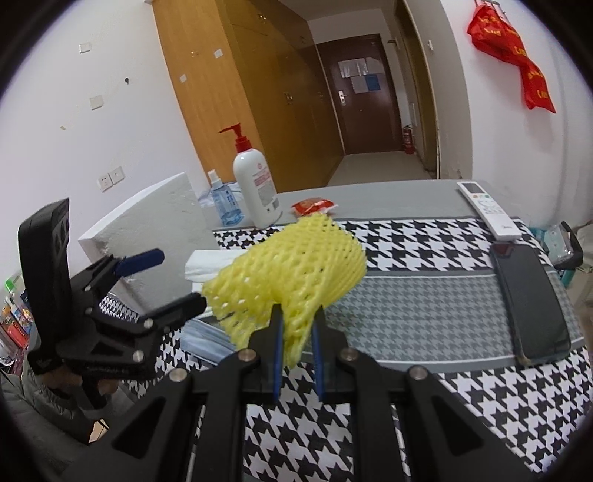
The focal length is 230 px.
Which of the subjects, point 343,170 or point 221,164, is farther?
point 343,170

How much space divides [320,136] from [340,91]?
51.59 inches

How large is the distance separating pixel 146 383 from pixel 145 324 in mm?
166

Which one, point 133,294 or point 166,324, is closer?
point 166,324

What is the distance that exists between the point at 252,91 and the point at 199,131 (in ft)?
1.679

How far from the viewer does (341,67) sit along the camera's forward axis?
2642mm

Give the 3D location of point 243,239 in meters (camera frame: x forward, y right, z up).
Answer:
(0.416, -0.099, 0.024)

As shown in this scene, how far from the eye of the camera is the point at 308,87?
2171 millimetres

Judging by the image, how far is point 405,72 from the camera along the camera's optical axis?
2044 mm

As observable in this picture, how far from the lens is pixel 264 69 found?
4.330 feet

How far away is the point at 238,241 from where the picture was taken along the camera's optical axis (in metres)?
0.415

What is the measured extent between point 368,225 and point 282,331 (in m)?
0.280

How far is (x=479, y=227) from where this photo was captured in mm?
257

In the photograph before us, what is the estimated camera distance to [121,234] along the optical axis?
0.706ft

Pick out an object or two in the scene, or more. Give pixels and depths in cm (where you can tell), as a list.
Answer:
- phone (530, 308)
- yellow foam net sleeve (297, 267)
- houndstooth mat (426, 252): 25.5 cm

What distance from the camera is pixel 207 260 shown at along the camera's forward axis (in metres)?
0.252

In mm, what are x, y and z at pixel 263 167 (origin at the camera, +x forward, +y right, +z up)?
(390, -61, 153)

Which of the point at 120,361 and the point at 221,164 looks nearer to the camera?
the point at 120,361
